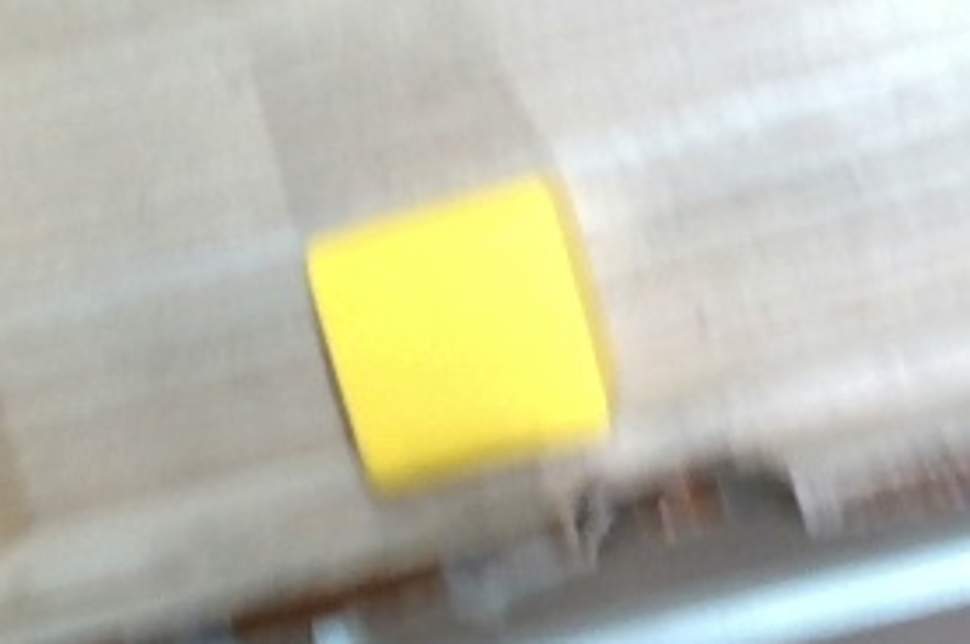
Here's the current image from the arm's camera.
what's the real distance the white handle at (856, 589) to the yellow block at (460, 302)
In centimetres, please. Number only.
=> 10.6
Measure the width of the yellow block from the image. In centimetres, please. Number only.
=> 5.1
